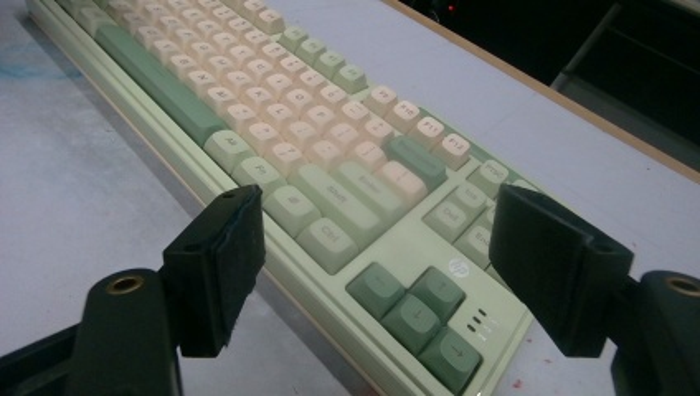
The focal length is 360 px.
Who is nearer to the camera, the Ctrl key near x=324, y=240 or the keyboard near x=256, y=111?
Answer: the Ctrl key
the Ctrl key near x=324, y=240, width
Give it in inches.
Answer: 0.9 in
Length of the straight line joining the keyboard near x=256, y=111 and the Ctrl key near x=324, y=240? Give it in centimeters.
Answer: 9.5 cm
